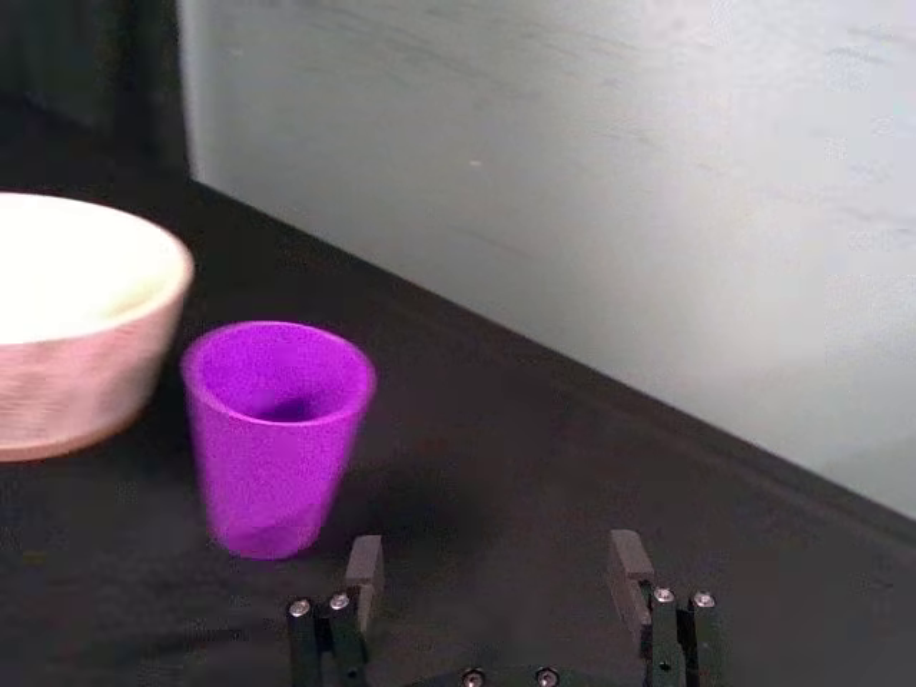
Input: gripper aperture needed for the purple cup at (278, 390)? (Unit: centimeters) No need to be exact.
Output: 6 centimeters
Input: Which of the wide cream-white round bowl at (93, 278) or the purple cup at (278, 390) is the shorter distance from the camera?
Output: The purple cup
